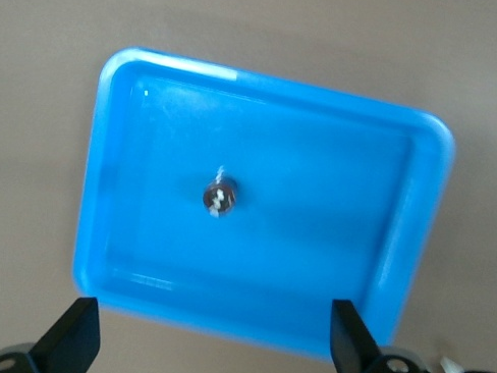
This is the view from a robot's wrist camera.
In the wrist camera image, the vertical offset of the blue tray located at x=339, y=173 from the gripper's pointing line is four centimetres up.
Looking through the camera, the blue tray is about forty centimetres away.
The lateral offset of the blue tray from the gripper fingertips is eleven centimetres to the right.
